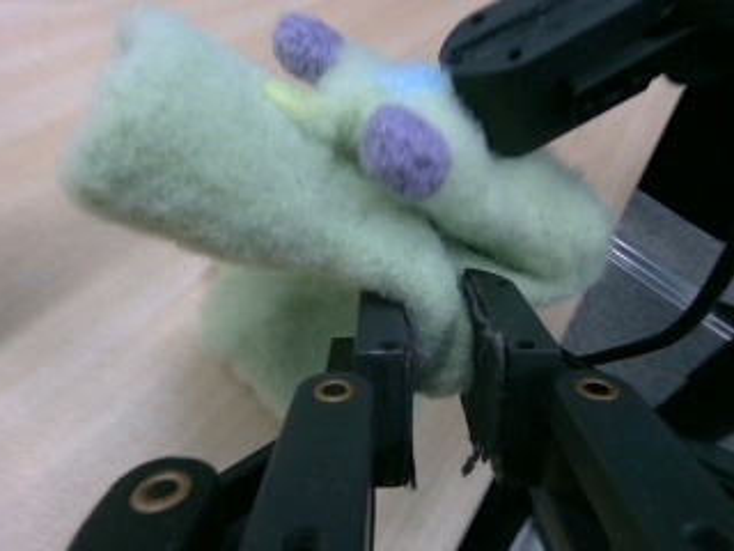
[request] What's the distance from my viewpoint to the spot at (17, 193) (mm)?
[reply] 160 mm
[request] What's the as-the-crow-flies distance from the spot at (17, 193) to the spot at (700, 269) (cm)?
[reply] 134.5 cm
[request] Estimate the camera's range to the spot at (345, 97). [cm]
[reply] 9.8 cm
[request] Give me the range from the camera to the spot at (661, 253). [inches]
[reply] 45.0 in
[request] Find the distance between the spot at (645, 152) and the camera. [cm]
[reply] 26.4 cm
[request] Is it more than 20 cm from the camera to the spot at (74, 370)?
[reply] no
